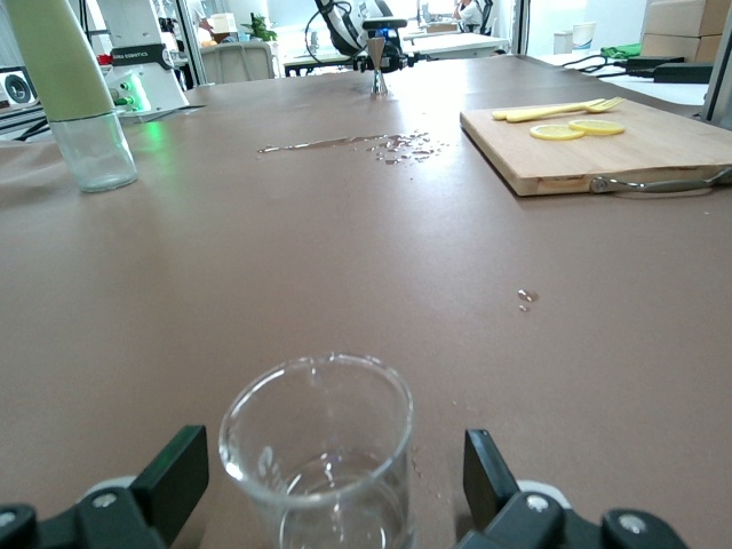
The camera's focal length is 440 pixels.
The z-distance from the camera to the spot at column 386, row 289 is 0.272 metres.
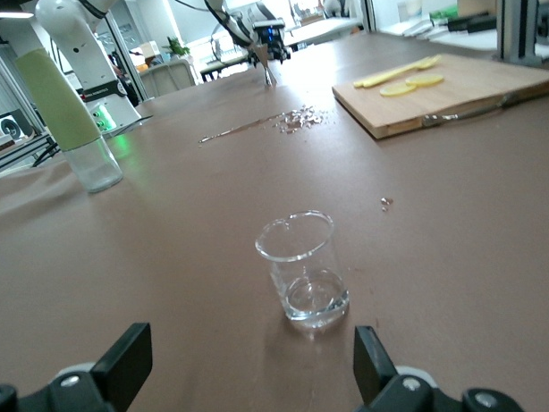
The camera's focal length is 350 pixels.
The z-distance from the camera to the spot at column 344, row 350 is 0.197 metres.
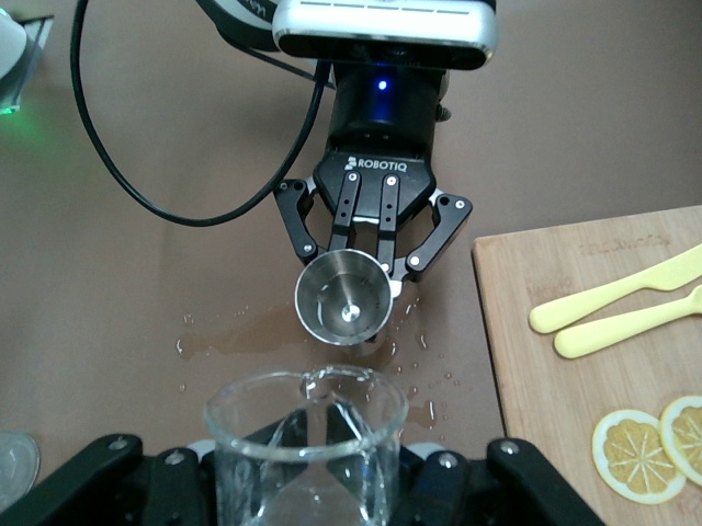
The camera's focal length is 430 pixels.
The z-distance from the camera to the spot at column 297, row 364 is 0.385 metres.
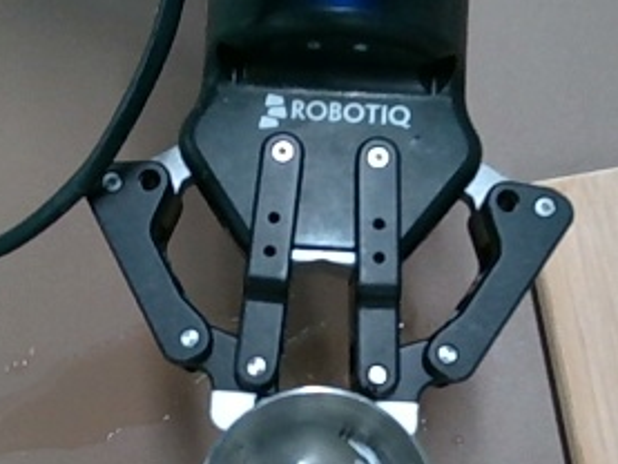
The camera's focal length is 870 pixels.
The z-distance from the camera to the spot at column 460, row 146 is 0.216 metres.
